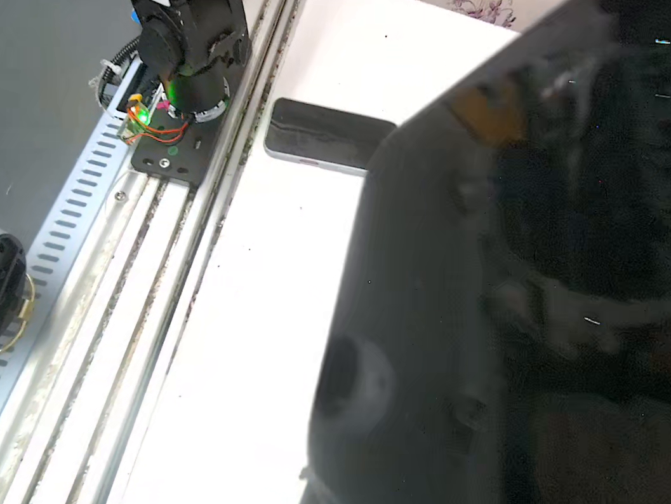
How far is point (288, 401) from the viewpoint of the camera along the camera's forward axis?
381mm

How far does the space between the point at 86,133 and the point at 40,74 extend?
0.088m

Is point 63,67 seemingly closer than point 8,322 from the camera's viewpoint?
No

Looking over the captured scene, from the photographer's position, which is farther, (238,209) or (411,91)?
(411,91)

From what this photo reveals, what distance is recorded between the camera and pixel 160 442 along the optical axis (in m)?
0.358

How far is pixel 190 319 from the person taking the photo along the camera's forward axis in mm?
397

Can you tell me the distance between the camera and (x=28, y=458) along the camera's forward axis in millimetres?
343

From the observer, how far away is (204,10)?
0.365 m

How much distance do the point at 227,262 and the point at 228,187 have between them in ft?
0.260

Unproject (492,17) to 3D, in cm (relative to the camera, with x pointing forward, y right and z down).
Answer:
(66.0, 25.1, -34.7)

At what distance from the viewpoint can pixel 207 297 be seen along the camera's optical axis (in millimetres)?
406

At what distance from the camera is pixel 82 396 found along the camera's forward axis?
1.193 feet

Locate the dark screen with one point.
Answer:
[659, 294]

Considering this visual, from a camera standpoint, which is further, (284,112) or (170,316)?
(284,112)

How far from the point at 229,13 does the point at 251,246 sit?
0.664ft

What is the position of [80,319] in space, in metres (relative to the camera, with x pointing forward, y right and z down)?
(0.385, -0.221, 0.055)

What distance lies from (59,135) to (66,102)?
4.0cm

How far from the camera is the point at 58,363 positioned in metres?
0.370
